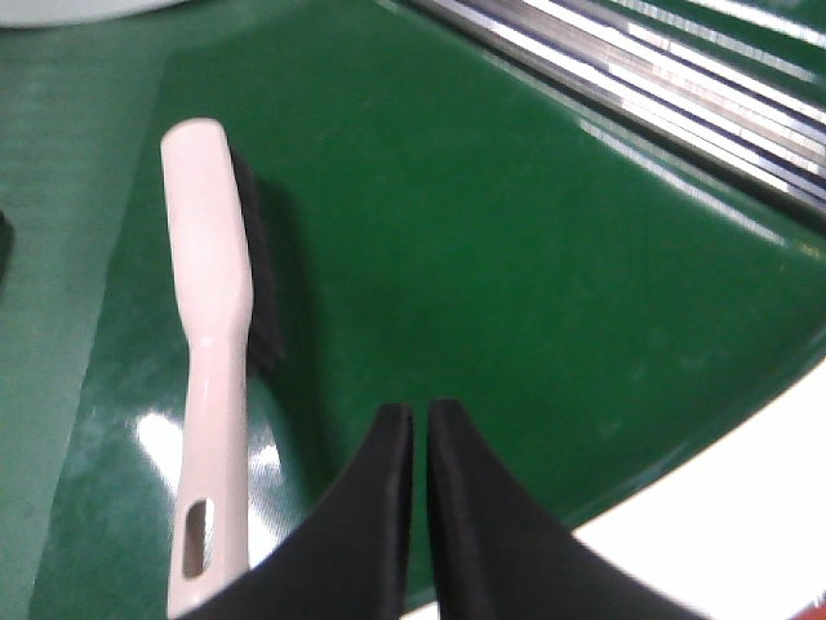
fingertips to the broom at pixel (208, 297) along approach axis: 6 in
gripper lateral delta to the broom at pixel (208, 297): Left 4 in
